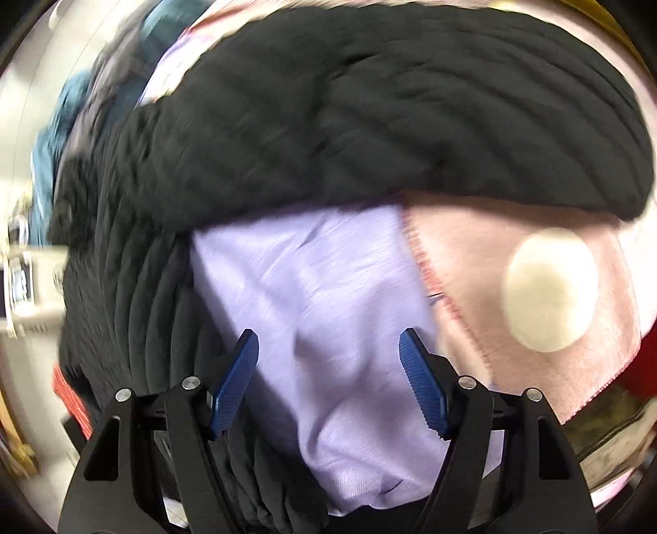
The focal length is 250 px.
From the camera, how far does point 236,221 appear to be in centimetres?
19.9

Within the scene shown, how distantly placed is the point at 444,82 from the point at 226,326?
23.4 cm

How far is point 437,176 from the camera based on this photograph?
11.9 cm

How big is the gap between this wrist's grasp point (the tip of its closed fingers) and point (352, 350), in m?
0.04

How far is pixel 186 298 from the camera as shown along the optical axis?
0.625ft

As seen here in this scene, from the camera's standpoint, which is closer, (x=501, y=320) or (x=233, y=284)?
(x=501, y=320)

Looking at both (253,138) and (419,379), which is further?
(253,138)

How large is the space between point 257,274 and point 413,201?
0.409 feet

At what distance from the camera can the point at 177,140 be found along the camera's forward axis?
150 mm

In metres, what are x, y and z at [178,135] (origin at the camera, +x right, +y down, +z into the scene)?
(-0.112, -0.100, 0.148)

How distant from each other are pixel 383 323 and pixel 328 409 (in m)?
0.07

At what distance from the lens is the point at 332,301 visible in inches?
6.54

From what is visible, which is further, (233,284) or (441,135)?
(233,284)

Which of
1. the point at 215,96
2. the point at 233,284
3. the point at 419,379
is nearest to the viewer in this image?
the point at 419,379

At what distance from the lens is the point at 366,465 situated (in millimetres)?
138

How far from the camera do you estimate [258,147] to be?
0.14 m

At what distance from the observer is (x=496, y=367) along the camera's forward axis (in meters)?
0.12

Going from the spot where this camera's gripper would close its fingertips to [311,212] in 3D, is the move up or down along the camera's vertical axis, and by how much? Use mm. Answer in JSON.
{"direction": "up", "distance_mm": 74}

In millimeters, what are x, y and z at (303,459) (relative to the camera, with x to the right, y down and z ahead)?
(-18, 151, 157)

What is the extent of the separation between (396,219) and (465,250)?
4.6 cm

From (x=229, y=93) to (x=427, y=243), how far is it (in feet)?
0.51

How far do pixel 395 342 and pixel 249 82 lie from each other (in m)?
0.18

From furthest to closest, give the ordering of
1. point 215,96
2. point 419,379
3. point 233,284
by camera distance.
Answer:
point 233,284, point 215,96, point 419,379

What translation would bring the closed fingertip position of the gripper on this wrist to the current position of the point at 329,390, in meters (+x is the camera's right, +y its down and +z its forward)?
(0.001, 0.045, 0.025)

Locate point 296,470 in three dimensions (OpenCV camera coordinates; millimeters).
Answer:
(-24, 158, 150)

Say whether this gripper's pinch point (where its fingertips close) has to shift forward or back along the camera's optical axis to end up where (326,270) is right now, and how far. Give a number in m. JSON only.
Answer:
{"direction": "forward", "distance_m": 0.040}

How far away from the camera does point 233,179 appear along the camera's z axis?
15.3 centimetres
